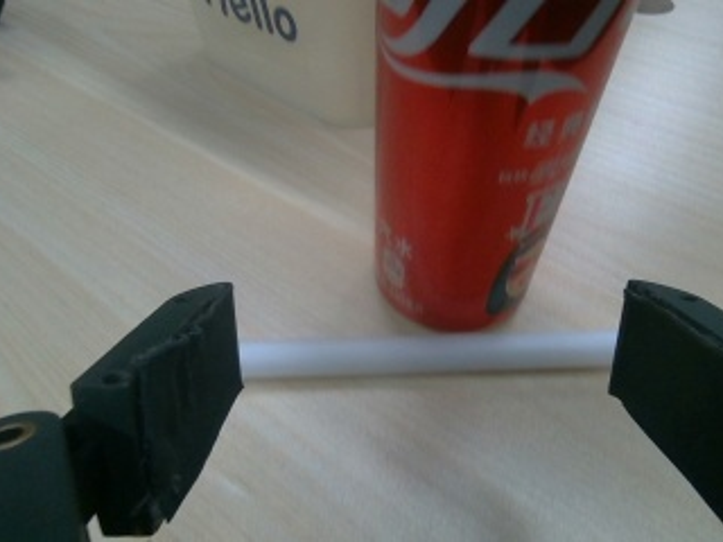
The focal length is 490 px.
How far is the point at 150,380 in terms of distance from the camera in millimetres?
67

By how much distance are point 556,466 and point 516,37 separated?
11.8cm

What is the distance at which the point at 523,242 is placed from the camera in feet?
0.470

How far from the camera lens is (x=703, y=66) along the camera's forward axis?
0.961 feet

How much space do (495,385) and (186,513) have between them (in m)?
0.100

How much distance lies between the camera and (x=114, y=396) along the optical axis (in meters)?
0.063

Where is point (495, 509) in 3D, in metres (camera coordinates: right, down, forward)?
(0.038, 0.067, 0.136)

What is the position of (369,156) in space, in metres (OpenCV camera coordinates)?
(0.004, -0.055, 0.238)

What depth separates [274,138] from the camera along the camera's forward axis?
247mm

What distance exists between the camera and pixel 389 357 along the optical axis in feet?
0.539

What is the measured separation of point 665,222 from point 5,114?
1.088 feet

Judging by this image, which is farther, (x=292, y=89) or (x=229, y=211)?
(x=292, y=89)

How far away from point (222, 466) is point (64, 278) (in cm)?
10.2

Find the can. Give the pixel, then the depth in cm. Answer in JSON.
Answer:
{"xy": [484, 159], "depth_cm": 11.9}

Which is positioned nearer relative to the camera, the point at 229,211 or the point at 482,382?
the point at 482,382

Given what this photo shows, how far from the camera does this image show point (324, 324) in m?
0.177

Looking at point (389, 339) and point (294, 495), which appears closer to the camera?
point (294, 495)

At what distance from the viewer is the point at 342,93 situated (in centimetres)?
23.7

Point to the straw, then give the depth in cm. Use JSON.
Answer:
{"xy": [434, 353], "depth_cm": 16.2}
